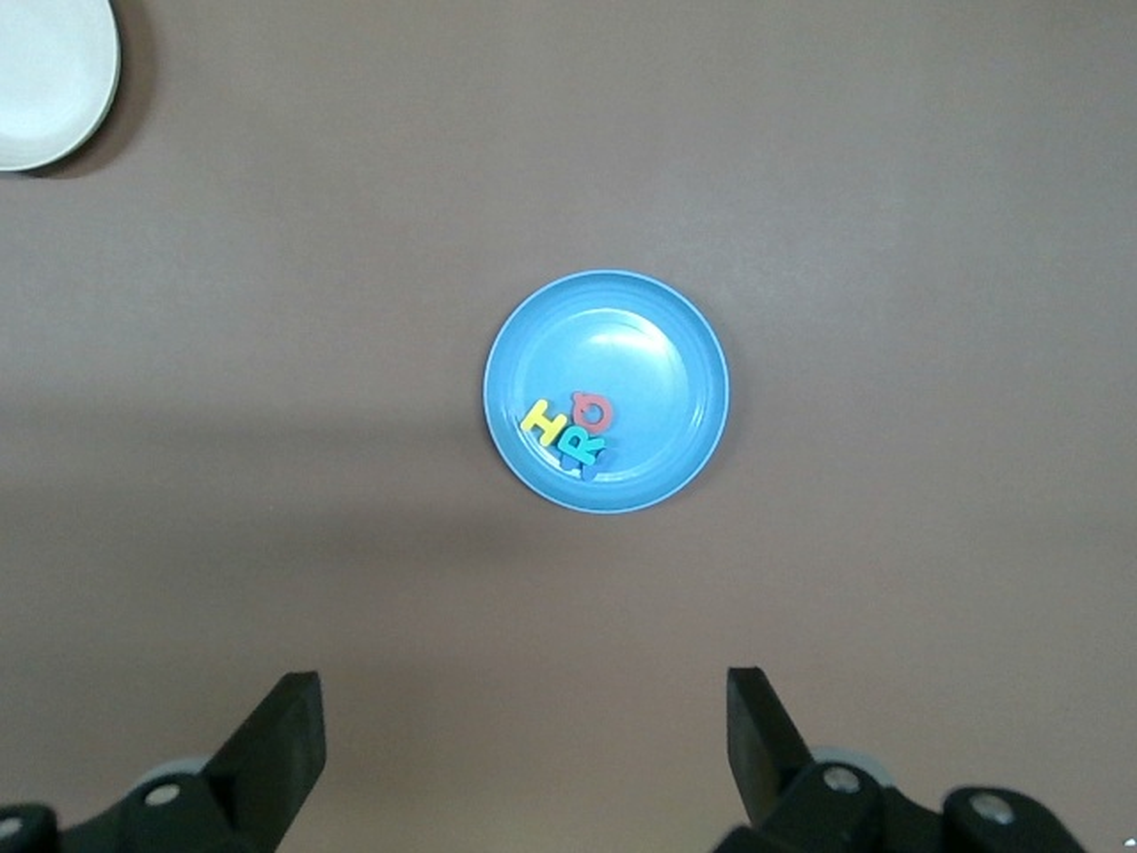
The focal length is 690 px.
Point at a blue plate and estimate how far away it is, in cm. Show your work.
Location: (606, 391)
Edge pixels: (484, 391), (727, 391)
Apparent size = 727 − 484 = 243 px
Actual size ≈ 19.7 cm
Distance from the camera = focal length × actual size ÷ apparent size = 690 × 19.7 ÷ 243 = 55.9 cm
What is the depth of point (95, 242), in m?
0.580
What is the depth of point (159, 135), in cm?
56.6
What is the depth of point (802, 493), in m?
0.583
